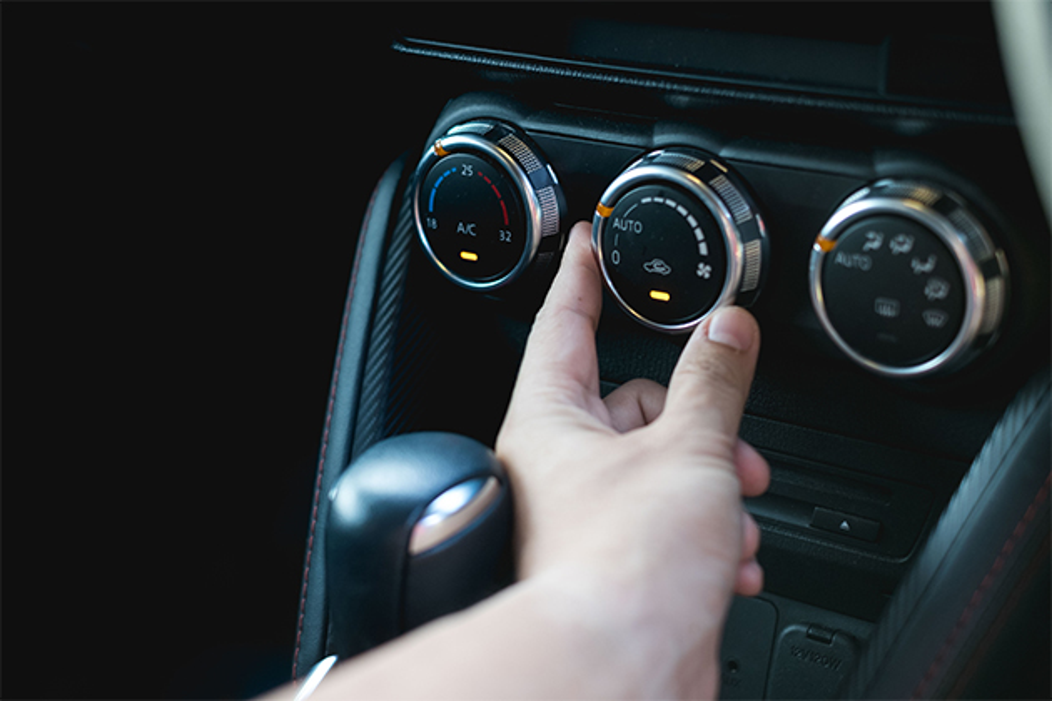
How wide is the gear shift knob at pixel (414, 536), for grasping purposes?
5.2 cm

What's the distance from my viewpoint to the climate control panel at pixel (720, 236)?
It's about 41.0 cm away.

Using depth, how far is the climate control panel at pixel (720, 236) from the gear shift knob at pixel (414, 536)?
roughly 12.4 cm

